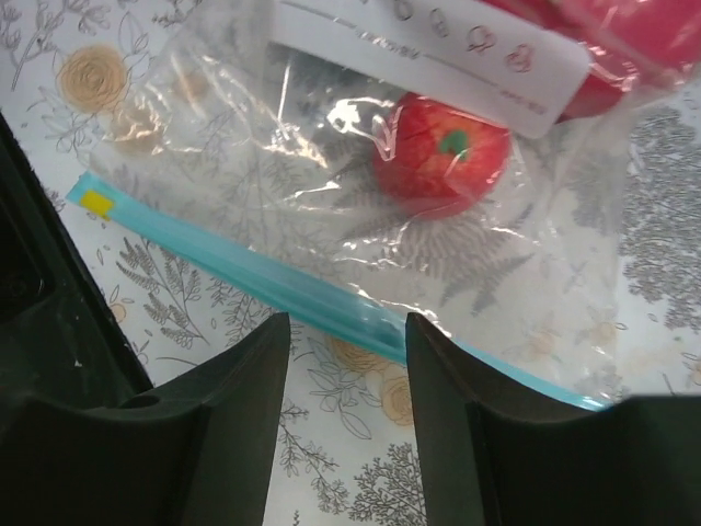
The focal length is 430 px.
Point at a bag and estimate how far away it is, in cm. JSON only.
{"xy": [362, 202], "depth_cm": 24.3}
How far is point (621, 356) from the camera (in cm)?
23.8
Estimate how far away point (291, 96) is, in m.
0.247
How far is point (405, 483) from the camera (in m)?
0.232
